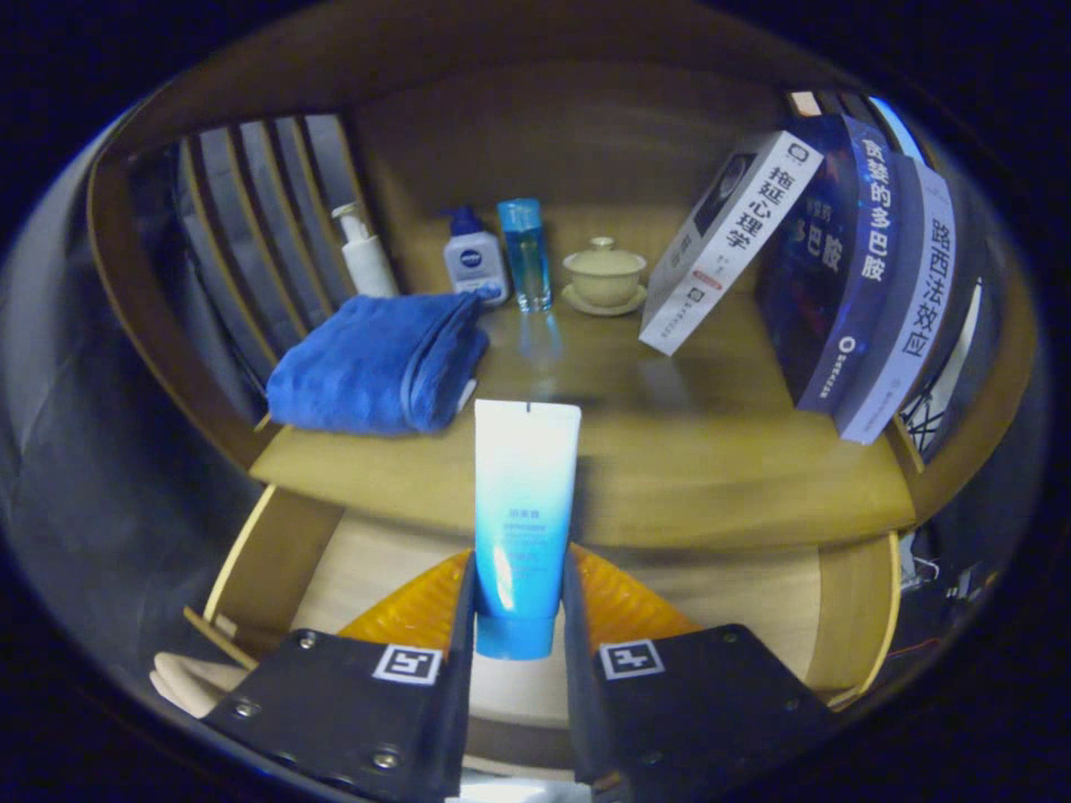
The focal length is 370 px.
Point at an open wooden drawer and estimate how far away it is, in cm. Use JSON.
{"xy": [278, 558], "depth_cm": 25.7}
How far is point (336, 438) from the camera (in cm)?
27.0
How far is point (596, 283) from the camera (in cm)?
31.5
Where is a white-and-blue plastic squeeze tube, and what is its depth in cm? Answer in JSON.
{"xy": [524, 524], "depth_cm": 12.0}
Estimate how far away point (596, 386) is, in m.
0.28
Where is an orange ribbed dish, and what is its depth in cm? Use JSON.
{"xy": [423, 608], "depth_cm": 8.8}
